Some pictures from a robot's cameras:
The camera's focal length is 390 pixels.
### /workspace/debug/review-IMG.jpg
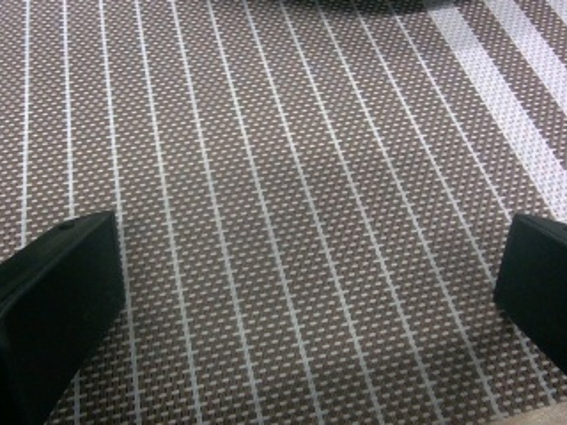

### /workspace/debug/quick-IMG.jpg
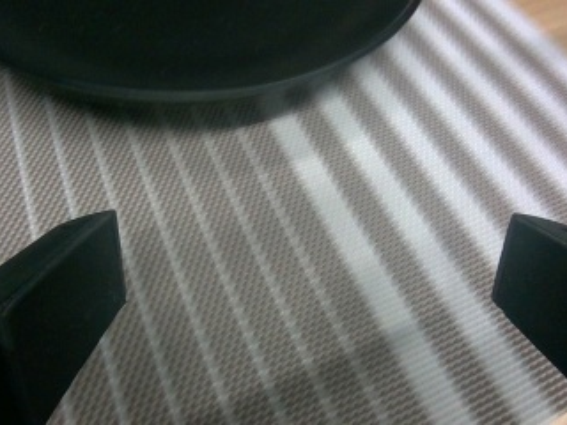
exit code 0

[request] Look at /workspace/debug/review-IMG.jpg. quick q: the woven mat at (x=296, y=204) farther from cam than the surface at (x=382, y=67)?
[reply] No.
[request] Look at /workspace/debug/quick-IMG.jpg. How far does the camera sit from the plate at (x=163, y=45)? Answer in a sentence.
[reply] It's 154 millimetres away.
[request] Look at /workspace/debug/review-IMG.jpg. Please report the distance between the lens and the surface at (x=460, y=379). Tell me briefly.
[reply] Roughly 87 millimetres.
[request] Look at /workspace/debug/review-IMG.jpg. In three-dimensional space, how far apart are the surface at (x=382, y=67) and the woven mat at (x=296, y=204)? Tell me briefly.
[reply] Close to 58 millimetres.
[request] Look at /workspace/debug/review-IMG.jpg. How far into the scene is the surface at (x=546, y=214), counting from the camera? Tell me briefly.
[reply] Looks like 106 millimetres.
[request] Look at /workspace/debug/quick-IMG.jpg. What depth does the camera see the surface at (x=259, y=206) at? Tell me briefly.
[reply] Estimated at 131 millimetres.
